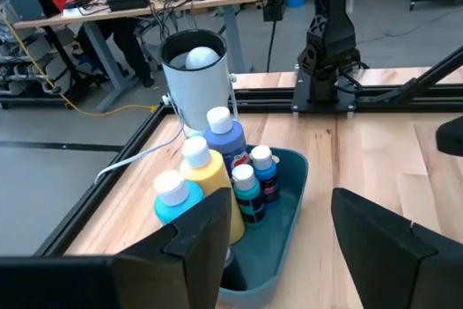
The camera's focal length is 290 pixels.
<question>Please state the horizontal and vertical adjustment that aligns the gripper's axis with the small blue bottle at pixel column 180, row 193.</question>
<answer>left by 3 inches, down by 3 inches</answer>
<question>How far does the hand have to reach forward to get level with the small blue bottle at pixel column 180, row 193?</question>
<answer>6 inches</answer>
